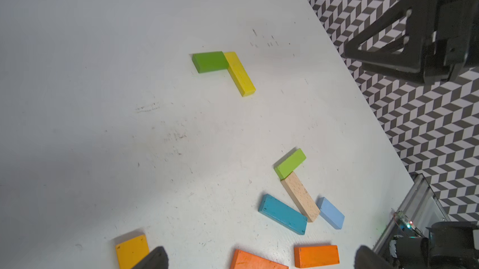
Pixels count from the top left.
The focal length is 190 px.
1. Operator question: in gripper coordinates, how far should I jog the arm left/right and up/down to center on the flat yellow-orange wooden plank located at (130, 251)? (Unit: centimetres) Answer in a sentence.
Aligning the claw with the flat yellow-orange wooden plank located at (130, 251) in the gripper's frame takes 13.8 centimetres left and 11.2 centimetres down.
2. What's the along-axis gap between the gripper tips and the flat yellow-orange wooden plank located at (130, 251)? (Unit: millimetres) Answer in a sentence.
The fingertips would draw level with the flat yellow-orange wooden plank located at (130, 251) after a forward move of 77 millimetres.
